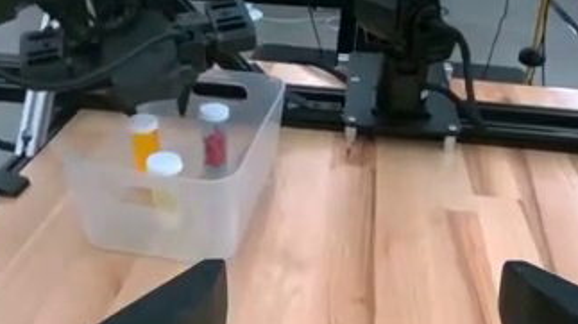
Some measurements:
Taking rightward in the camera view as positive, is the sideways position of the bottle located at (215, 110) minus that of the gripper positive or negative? negative
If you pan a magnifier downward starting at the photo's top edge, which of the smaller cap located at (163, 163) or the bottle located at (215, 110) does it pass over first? the bottle
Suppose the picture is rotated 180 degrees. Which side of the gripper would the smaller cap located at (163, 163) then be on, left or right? right
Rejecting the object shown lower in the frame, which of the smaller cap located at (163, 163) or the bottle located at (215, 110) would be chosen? the bottle
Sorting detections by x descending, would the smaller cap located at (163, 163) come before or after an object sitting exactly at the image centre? after
